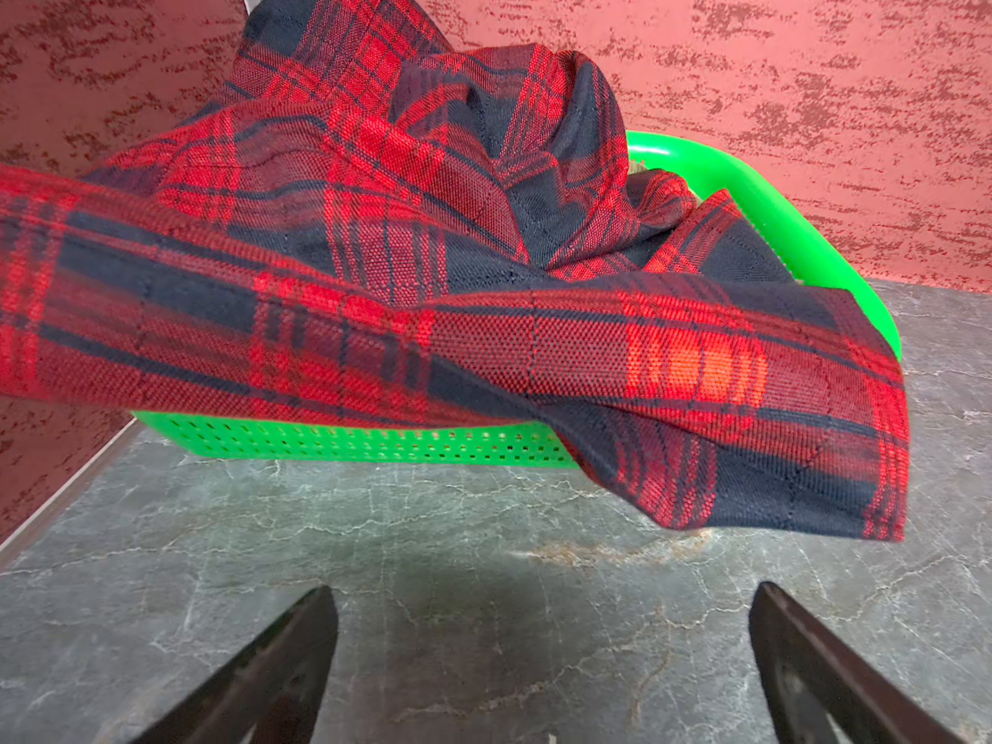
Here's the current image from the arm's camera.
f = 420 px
For reaching the green perforated basket at (217,438), does the cloth at (391,246) go up or down in the picture?
a. up
b. down
b.
which way would the green perforated basket at (217,438) have to go, left or right, to be in the middle of the frame horizontally?
a. right
b. left
a.
right or left: the cloth at (391,246) position relative to gripper in the photo?
a. right
b. left
b.
With a forward move of 10 centimeters, do the fingertips end up short of where they'd be level with the cloth at (391,246)?
a. No
b. Yes
a.
